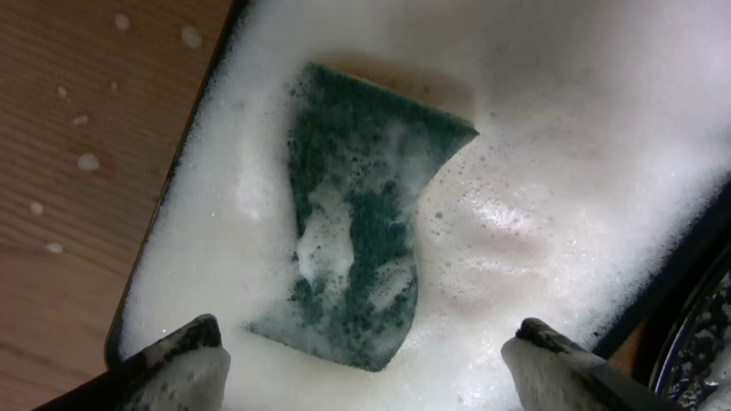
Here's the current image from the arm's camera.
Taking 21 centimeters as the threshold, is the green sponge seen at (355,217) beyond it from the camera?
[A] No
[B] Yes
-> A
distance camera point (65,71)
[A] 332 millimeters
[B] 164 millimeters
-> B
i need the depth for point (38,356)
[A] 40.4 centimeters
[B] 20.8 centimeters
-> B
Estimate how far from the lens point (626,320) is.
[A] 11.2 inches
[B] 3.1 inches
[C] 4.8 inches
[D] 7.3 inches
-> D
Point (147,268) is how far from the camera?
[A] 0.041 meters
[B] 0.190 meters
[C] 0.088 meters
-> B
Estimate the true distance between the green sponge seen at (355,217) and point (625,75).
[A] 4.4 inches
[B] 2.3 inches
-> A
